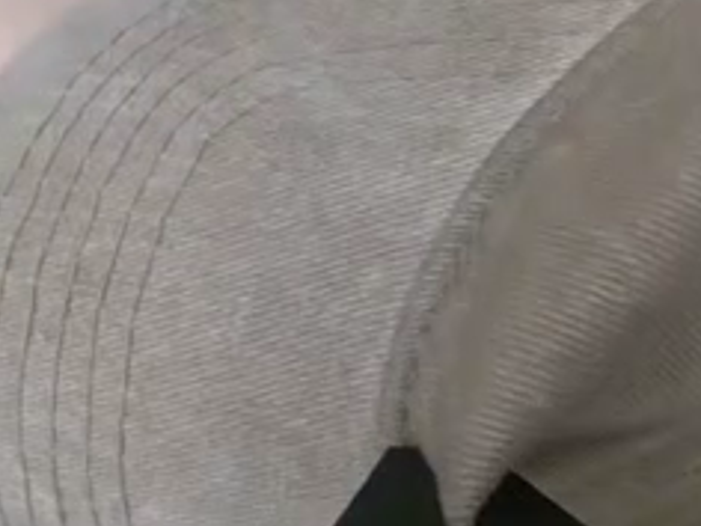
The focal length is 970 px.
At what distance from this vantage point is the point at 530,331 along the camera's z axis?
0.098m

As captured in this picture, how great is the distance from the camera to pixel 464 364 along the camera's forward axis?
100mm

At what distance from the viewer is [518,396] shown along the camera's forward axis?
3.77 inches

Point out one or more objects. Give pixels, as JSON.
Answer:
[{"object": "tan corduroy hat", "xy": [286, 176]}]

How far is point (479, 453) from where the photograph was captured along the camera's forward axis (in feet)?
0.311
